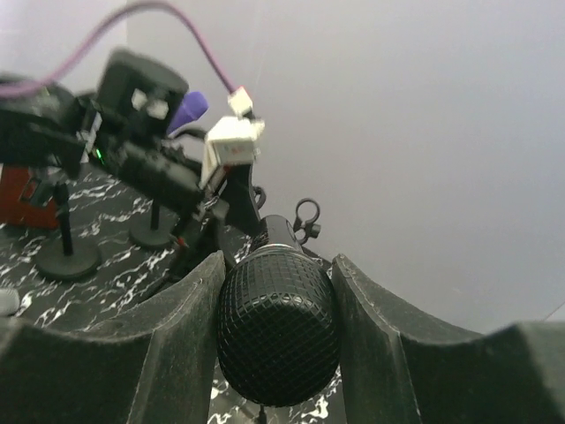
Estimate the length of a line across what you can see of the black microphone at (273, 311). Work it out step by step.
True size ≈ 3.9 cm
Edges: (219, 311), (337, 311)
Apparent size = 337 - 219 = 118 px
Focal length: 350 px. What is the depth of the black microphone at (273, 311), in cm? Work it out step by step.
Distance from the camera = focal length · true size / apparent size = 350 · 3.9 / 118 = 11.6 cm
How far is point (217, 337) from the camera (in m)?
0.112
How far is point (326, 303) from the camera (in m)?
0.113
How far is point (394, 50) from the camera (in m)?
0.655
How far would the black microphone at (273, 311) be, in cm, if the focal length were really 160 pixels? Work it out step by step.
Distance from the camera = focal length · true size / apparent size = 160 · 3.9 / 118 = 5.3 cm
